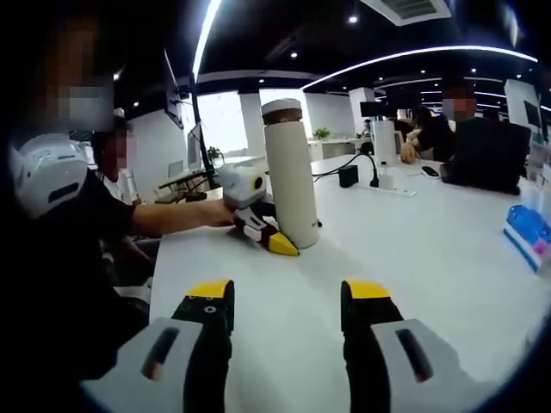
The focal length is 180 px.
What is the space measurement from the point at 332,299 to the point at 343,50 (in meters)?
4.621

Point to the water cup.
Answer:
(290, 177)

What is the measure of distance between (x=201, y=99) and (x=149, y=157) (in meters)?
2.068

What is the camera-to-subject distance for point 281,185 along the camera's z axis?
25.6 centimetres

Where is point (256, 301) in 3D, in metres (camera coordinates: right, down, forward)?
(-0.036, 0.122, 0.192)

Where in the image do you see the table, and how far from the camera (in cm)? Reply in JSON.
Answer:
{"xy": [430, 258], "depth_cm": 18.6}

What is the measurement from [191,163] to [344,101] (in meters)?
6.849

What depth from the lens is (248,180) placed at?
1.001 ft

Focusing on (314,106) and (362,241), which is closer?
(362,241)

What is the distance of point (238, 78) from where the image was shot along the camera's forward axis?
408.6cm

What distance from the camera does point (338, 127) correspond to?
6.064 meters

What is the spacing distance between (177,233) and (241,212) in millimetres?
240

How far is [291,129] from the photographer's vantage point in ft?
0.753

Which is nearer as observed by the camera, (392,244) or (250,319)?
(250,319)

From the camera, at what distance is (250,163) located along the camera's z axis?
7.709ft

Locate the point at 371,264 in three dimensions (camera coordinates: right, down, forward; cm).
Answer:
(11.6, 8.7, 21.6)

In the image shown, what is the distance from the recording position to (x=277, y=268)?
0.248 meters

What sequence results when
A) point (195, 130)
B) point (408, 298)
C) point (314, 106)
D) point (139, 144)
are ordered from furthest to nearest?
1. point (314, 106)
2. point (139, 144)
3. point (195, 130)
4. point (408, 298)

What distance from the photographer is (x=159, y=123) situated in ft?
11.369
